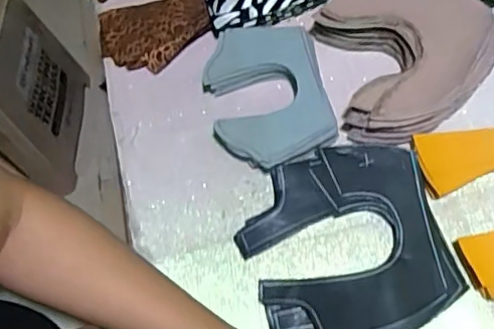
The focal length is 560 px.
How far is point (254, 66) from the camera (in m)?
0.581
